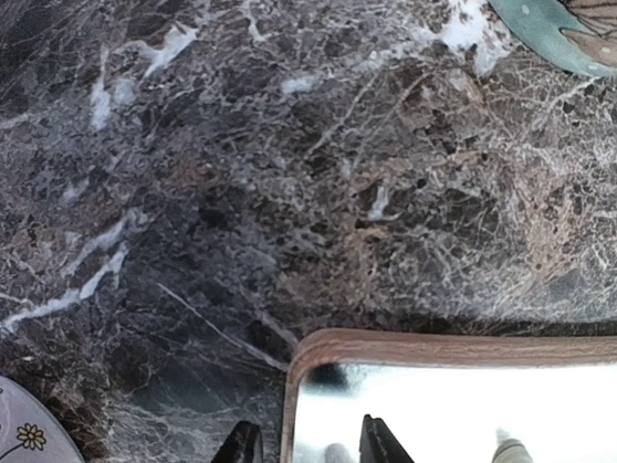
1. Estimate depth: pixel 394,158. Report lengths in centimeters. No need to be exact.
10
2. Depth to pixel 555,455, please. Report lengths in centimeters. No need to be exact.
11
3. How far from the camera would you say pixel 562,123 is? Report lengths in centimeters. No need to be exact.
10
4. From where this photo was taken, how far away is pixel 123,409? Report lengths in centimeters. No need to be exact.
12
5. How much distance lies between pixel 555,455 and pixel 394,158, point to point? Report lengths in centimeters. No need to be exact.
13
6. how far away is pixel 376,7 from the camera in this shot
Report lengths in centimeters. No need to be exact.
10
7. Find the depth of pixel 600,304. Report lengths in centimeters. No need to be exact.
10
8. Next, the distance between pixel 376,7 and pixel 123,409. Report lengths in centimeters. No need to be exact.
16
